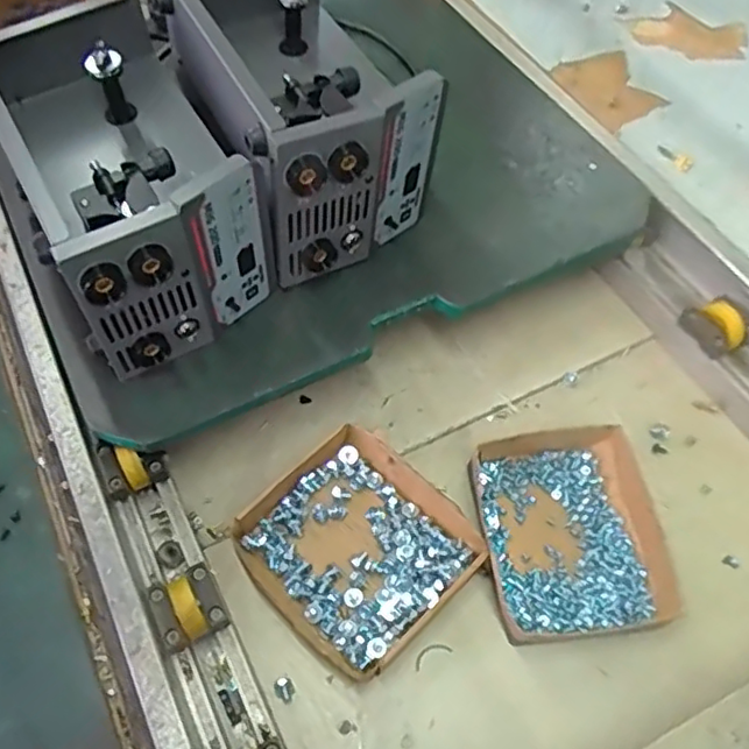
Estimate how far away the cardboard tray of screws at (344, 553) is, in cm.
58.8
